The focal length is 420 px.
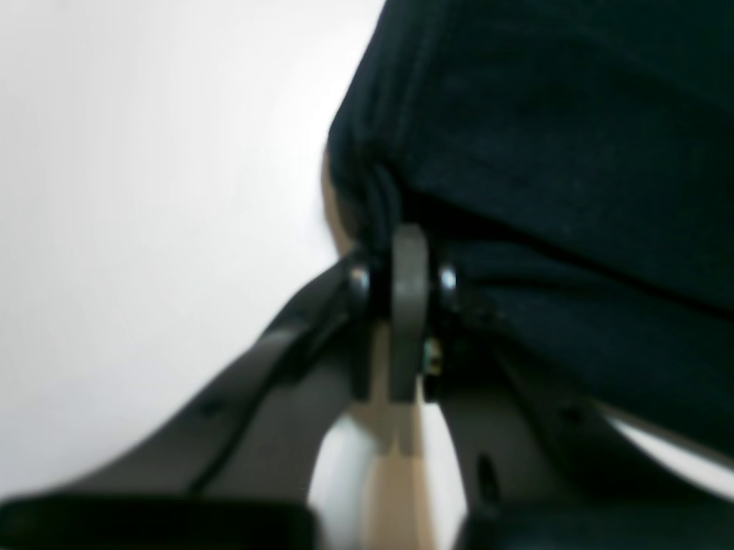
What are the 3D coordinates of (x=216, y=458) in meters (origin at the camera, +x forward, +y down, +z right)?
(0.054, 0.024, -0.019)

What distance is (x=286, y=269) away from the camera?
5.16 inches

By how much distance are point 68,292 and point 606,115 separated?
7.49 inches

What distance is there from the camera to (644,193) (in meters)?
0.14

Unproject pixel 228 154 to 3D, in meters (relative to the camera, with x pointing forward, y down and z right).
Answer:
(0.134, -0.038, -0.044)

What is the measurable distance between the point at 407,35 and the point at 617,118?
0.273 feet

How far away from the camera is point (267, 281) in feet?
0.43

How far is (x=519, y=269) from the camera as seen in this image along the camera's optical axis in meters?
0.13

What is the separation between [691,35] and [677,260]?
0.09m

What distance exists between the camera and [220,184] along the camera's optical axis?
0.13 m

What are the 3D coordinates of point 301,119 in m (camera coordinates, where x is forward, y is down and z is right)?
(0.136, -0.050, -0.021)

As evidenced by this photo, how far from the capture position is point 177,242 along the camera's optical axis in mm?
131

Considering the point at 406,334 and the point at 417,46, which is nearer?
the point at 406,334

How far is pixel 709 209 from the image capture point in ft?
0.47

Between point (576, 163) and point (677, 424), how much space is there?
3.71 inches

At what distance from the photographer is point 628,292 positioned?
137 millimetres

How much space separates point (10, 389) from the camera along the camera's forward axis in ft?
0.41

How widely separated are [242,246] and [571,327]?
0.11 metres

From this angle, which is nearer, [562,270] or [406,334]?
[406,334]

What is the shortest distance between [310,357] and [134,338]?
0.08 meters
